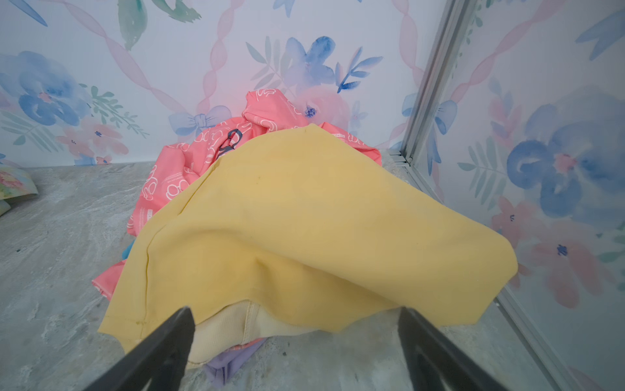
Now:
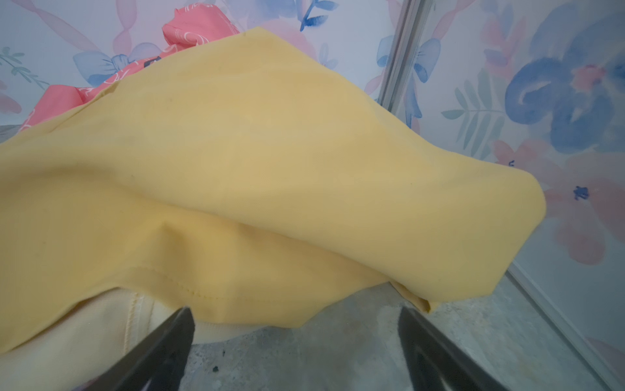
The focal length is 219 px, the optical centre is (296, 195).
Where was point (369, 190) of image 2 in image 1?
[387, 250]
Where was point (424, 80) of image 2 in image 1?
[443, 132]
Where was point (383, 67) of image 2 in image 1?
[407, 117]
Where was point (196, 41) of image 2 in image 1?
[269, 127]
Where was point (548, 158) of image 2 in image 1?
[539, 218]
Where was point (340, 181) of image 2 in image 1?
[368, 244]
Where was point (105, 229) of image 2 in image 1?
[226, 262]
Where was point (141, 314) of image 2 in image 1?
[252, 315]
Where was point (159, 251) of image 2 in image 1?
[260, 278]
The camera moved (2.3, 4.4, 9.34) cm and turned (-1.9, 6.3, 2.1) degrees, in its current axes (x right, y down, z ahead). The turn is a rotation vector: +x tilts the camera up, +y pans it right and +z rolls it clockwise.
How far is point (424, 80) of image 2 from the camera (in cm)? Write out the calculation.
In image 1: (443, 132)
Lens distortion: small, but non-square pixels can throw off triangulation
Depth by eye ≈ 39.4 cm
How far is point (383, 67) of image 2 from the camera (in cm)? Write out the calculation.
In image 1: (407, 117)
Lens distortion: small, but non-square pixels can throw off triangulation
Depth by eye ≈ 45.1 cm
